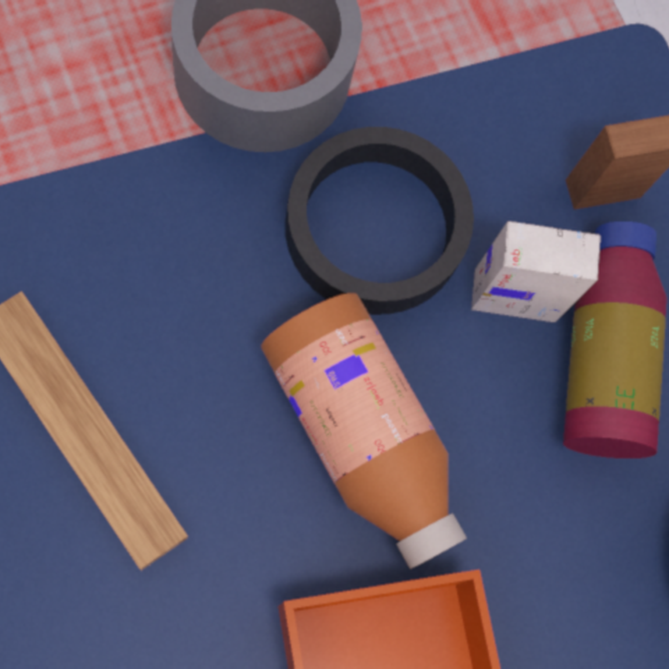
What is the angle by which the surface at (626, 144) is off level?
around 0 degrees
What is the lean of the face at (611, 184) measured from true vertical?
around 0 degrees
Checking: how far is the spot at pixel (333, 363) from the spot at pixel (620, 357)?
around 139 mm
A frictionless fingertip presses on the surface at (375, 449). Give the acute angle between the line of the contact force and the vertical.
around 16 degrees
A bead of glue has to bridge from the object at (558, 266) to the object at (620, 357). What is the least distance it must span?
around 5 mm
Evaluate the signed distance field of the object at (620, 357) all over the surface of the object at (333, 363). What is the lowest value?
around 60 mm
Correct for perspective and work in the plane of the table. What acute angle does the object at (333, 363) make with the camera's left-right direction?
around 61 degrees
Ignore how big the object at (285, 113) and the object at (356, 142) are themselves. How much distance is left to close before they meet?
around 13 mm
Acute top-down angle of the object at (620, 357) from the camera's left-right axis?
around 82 degrees
